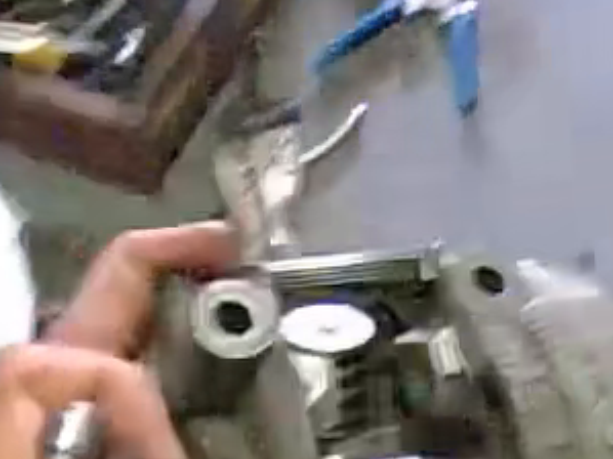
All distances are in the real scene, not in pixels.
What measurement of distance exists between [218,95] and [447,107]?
18.0cm

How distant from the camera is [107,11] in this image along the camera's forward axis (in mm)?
985

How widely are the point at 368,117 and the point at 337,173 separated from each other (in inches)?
1.96

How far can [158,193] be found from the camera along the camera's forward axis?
91.5cm

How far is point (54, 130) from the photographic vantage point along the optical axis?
0.875 metres

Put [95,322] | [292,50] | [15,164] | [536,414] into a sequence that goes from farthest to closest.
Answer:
1. [292,50]
2. [15,164]
3. [95,322]
4. [536,414]

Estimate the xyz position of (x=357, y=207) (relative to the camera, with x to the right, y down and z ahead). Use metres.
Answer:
(0.041, -0.017, 0.965)

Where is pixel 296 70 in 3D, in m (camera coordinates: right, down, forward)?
(-0.008, -0.127, 0.973)

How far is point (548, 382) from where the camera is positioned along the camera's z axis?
25.9cm

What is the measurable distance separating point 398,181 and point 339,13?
154 mm

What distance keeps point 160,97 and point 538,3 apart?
23.82 inches

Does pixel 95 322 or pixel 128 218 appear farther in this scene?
pixel 128 218

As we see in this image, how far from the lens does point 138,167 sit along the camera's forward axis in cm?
90.0

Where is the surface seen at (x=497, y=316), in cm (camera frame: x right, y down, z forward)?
(4.3, 2.0, 27.5)

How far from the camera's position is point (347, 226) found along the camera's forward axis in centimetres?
96.8

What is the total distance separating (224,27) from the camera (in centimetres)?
93.2

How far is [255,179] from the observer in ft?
2.896

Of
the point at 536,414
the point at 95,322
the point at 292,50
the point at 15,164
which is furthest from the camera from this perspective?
the point at 292,50

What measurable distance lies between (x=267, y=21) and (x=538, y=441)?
2.490 feet

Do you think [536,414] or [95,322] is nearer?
[536,414]

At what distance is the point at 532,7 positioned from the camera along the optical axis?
135.8 centimetres

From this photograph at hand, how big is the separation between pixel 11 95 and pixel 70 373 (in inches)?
25.25

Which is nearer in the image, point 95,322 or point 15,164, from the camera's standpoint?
point 95,322
